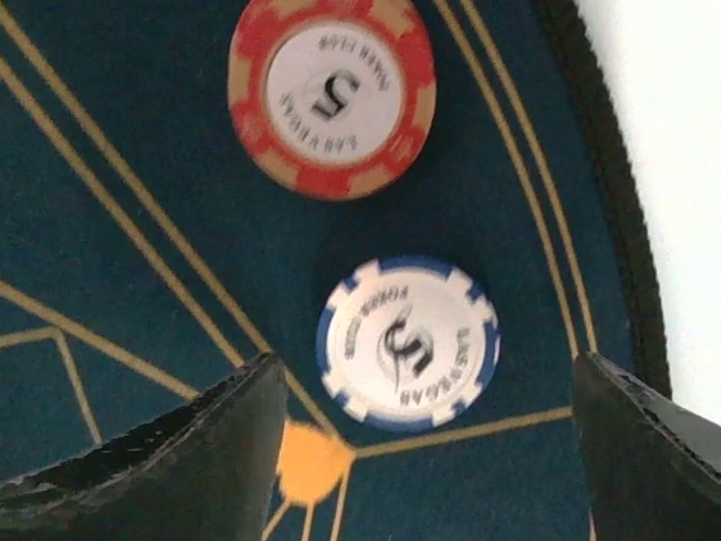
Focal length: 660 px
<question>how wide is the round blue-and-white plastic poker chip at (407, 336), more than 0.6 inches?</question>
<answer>yes</answer>
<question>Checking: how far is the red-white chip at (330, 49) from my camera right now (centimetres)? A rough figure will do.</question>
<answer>13 centimetres</answer>
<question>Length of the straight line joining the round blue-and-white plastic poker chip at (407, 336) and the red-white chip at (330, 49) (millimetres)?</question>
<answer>60 millimetres</answer>
